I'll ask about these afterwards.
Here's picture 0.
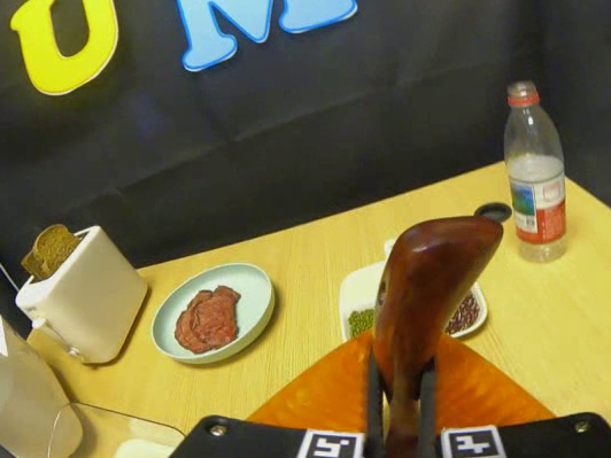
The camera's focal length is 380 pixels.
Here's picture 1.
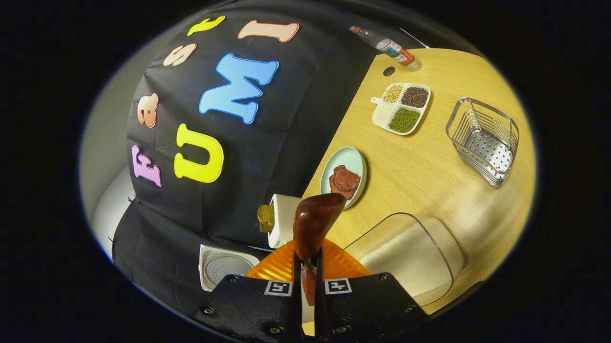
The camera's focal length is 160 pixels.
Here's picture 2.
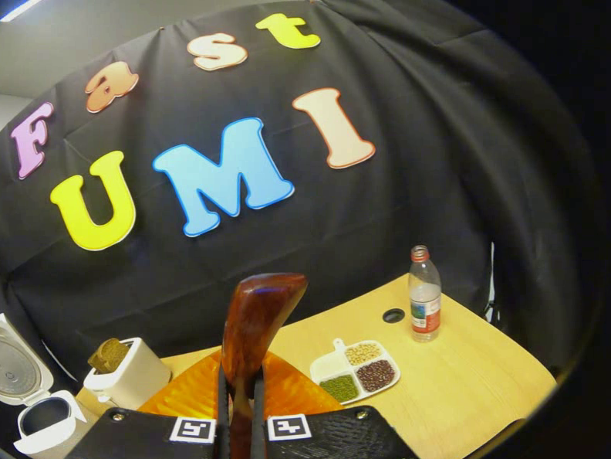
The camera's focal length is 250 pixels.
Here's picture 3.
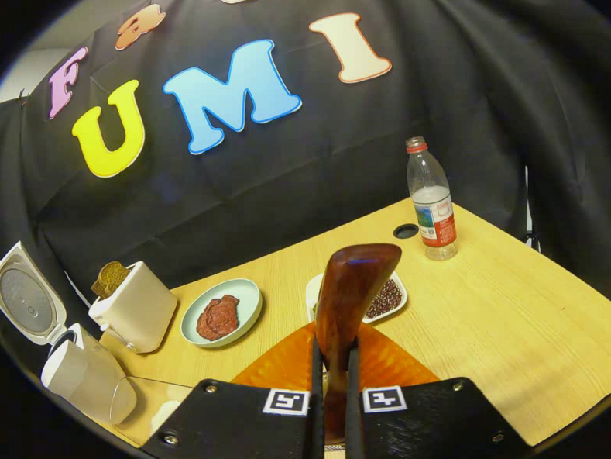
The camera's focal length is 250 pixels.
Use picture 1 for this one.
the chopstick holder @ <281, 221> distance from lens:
18 inches.
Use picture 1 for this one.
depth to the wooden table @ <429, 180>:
8 inches.
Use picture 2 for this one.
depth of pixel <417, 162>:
28 inches.
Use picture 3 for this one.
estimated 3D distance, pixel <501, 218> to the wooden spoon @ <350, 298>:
28 inches.
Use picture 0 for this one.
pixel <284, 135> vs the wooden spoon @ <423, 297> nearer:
The wooden spoon @ <423, 297>.
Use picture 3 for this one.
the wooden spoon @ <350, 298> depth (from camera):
4 inches.
